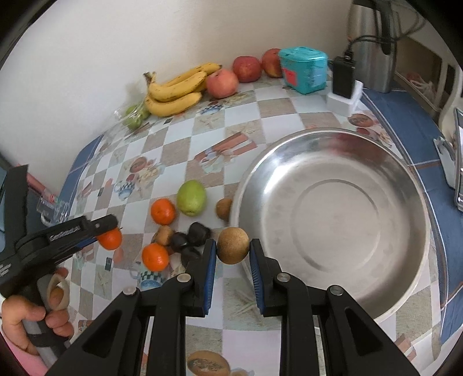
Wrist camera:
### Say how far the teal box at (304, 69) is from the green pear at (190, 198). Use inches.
~11.8 inches.

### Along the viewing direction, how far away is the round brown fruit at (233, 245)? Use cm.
~11.3 centimetres.

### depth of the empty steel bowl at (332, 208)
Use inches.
~7.2 inches.

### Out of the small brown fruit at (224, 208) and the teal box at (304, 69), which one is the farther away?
The teal box.

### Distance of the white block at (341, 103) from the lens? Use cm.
~22.5 centimetres.

